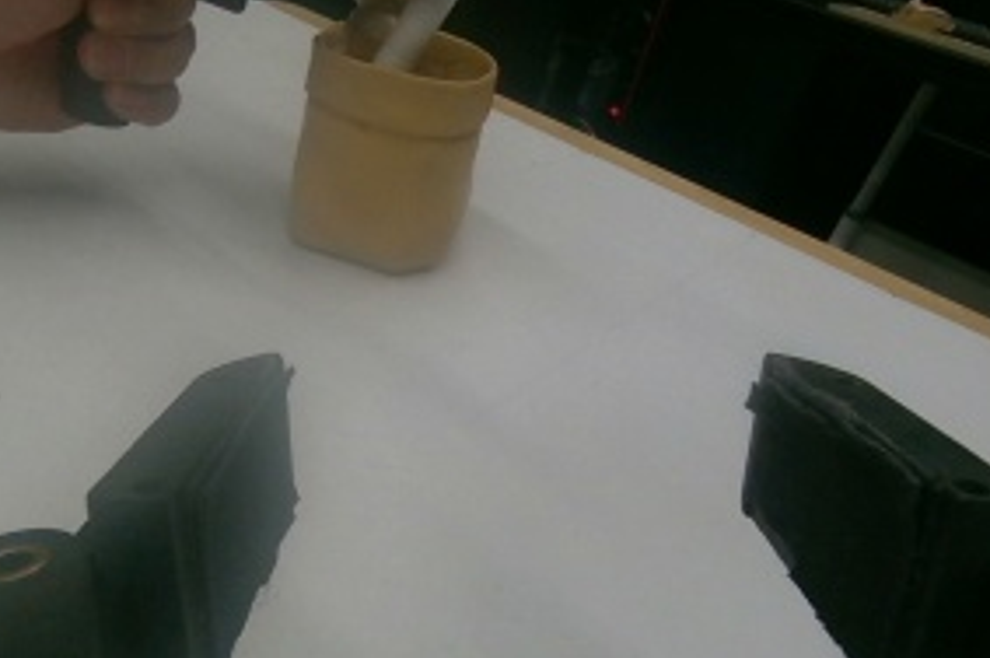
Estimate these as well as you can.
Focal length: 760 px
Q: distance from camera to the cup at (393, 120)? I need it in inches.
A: 10.2 inches
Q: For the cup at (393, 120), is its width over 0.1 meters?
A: no
